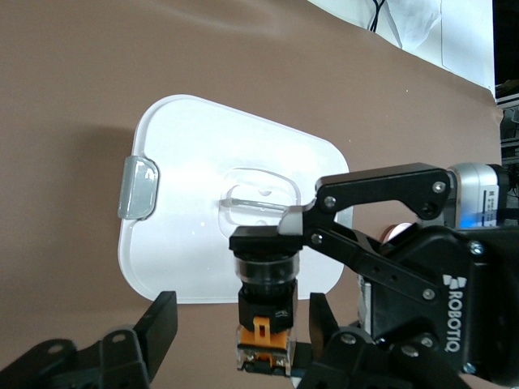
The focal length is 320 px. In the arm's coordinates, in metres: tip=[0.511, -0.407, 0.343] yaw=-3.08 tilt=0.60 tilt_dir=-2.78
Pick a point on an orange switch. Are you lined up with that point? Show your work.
Orange switch: at (263, 312)
Where the gripper would land if it went straight down: (242, 316)
Gap right in the picture ≈ 0.006 m
Gap up in the picture ≈ 0.004 m
Picture right, in the arm's axes = (cos(yaw), sin(yaw)) = (cos(-3.08), sin(-3.08)) = (-0.998, -0.062)
Picture up, in the arm's axes = (-sin(yaw), cos(yaw)) = (0.062, -0.998)
Move = gap right × picture right + gap up × picture up = 0.006 × (-0.998, -0.062) + 0.004 × (0.062, -0.998) = (-0.006, -0.004) m
Target = tip + move = (0.511, -0.407) + (-0.006, -0.004) = (0.505, -0.411) m
Distance to move = √((-0.006)² + (-0.004)²) = 0.007 m
Lined up (within 0.02 m)? 0.007 < 0.02, so yes
